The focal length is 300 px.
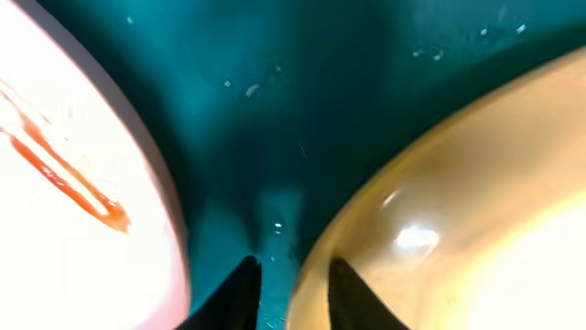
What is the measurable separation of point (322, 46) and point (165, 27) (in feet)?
0.131

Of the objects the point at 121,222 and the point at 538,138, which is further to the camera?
the point at 121,222

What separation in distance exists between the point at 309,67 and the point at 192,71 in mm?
31

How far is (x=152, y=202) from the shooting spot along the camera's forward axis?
92mm

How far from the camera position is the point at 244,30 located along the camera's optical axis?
0.072 meters

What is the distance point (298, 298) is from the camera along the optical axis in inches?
3.96

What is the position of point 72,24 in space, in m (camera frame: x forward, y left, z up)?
(0.077, 0.058, 0.037)

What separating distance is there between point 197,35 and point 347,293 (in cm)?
7.3

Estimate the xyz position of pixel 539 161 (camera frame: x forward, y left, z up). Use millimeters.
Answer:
(72, -60, 1)

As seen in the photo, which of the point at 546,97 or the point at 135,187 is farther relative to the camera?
the point at 135,187

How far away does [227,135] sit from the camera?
0.084 m

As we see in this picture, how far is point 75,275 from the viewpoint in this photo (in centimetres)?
11.7

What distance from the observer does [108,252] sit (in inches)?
4.28

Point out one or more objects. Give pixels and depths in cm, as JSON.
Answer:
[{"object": "plate", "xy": [476, 211], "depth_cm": 8.0}, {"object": "tray", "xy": [276, 110], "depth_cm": 7.9}]

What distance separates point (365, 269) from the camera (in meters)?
0.092

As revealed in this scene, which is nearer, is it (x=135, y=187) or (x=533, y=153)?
(x=533, y=153)

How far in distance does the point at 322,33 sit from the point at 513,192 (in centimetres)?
6.3

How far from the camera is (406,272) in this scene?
9.0cm
